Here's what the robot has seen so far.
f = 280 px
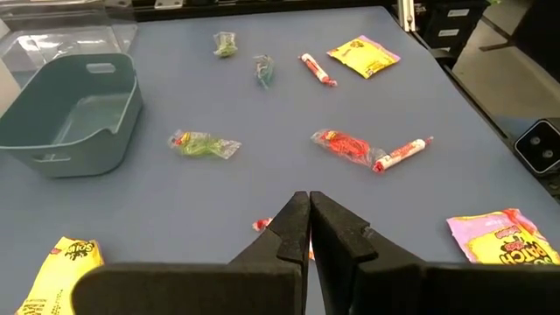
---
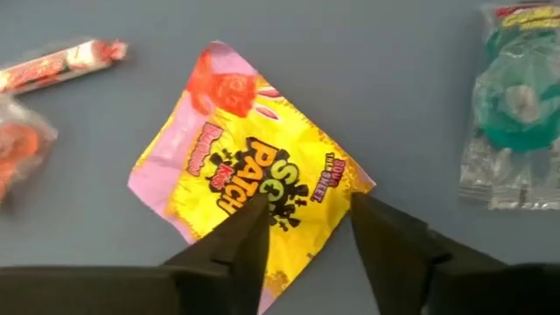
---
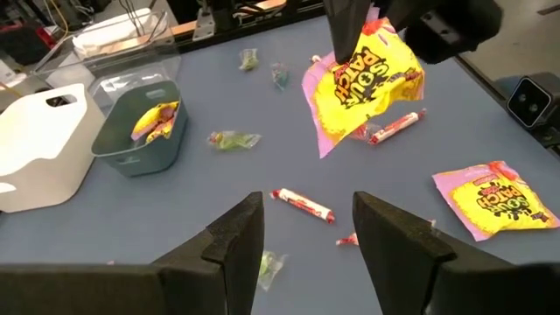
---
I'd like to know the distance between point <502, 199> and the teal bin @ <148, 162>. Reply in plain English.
From point <502, 199> to the teal bin @ <148, 162> it is 403 millimetres.

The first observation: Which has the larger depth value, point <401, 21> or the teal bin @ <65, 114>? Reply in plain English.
Comparing point <401, 21> with the teal bin @ <65, 114>, the object at greater depth is point <401, 21>.

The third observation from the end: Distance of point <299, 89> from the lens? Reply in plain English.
The range from the camera to point <299, 89> is 392 millimetres.

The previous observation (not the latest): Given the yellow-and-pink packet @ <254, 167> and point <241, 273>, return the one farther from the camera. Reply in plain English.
Of the pair the yellow-and-pink packet @ <254, 167> and point <241, 273>, the one farther out is the yellow-and-pink packet @ <254, 167>.

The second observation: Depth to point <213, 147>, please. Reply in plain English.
From where the picture was taken, point <213, 147> is about 110 millimetres away.

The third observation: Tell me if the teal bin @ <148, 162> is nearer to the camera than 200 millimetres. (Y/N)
N

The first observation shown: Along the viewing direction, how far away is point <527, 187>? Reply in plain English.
From the lens, point <527, 187> is about 289 millimetres away.

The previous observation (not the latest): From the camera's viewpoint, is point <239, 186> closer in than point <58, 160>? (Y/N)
Y

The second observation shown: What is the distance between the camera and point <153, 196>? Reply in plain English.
The estimated depth of point <153, 196> from the camera is 120 millimetres.

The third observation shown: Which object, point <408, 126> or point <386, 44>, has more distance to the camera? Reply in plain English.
Of point <408, 126> and point <386, 44>, the one with the larger depth is point <408, 126>.

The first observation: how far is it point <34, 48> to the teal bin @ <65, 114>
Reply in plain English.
The distance of point <34, 48> from the teal bin @ <65, 114> is about 200 millimetres.

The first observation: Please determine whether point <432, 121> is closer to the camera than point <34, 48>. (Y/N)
Y

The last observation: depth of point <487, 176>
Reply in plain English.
Point <487, 176> has a depth from the camera of 274 millimetres.

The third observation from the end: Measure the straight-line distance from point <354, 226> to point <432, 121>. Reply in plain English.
The actual distance between point <354, 226> and point <432, 121> is close to 330 millimetres.

